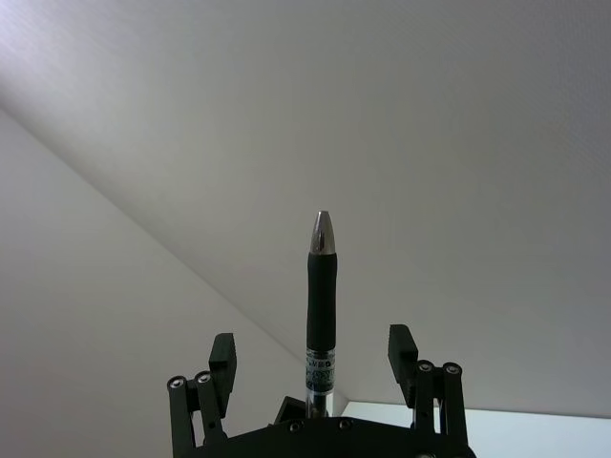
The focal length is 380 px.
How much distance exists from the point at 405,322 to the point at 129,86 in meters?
0.405

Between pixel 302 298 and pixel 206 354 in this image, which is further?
pixel 206 354

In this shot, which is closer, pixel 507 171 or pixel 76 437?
pixel 507 171

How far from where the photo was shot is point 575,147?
0.189 m

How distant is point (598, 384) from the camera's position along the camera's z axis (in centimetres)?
32.1

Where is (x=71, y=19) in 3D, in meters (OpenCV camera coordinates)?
(-0.233, -0.211, 0.375)

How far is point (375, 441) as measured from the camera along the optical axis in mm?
102

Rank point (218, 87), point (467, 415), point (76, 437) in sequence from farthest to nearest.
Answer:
point (76, 437) → point (467, 415) → point (218, 87)

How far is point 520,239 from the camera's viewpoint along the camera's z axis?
0.253 m

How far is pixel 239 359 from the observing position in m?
0.797

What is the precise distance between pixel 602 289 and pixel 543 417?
0.230 m

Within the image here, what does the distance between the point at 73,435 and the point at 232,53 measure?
2.428 ft

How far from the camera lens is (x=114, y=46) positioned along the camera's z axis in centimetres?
36.1

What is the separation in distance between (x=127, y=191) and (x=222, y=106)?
0.435 m

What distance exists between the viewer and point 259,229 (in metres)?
0.477

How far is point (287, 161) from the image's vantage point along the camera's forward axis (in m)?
0.334

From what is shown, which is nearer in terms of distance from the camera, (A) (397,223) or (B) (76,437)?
(A) (397,223)

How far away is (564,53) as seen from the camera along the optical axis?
6.39 inches

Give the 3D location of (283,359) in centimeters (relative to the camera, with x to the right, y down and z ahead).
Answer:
(-4.3, 28.4, 82.0)

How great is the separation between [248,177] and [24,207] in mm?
626

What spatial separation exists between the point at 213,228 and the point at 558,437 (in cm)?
48.2

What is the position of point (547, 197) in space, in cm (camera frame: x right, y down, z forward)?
(14.4, -1.9, 21.9)

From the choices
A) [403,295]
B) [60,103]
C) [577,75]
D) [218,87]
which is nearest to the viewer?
[577,75]
